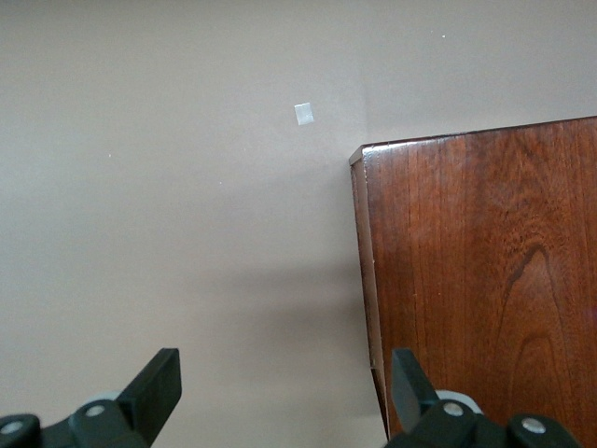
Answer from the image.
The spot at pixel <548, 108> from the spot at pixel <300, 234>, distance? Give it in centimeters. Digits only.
40.6
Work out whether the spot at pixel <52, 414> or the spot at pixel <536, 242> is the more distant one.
spot at pixel <52, 414>
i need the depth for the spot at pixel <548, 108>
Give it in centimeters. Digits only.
51.9
